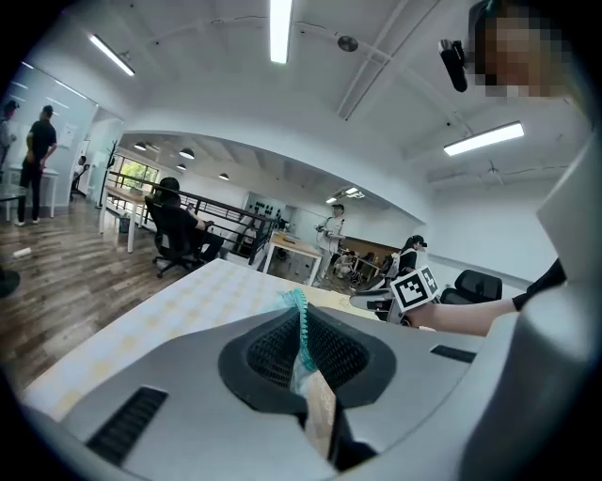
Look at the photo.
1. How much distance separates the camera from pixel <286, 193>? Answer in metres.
Pixel <286, 193> sits about 4.6 m away.
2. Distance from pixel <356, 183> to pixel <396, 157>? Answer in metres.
~1.3 m
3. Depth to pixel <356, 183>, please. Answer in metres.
Around 2.5 m.
